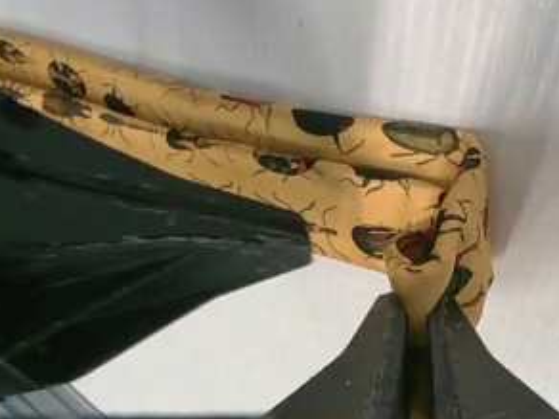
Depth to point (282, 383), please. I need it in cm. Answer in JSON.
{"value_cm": 27.7}
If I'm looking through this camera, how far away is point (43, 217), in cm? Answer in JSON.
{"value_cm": 17.3}
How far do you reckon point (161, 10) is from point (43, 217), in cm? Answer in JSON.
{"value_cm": 11.2}
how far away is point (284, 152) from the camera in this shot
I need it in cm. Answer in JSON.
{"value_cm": 23.5}
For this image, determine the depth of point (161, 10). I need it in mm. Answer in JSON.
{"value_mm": 262}
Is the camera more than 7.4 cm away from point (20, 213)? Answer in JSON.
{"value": true}
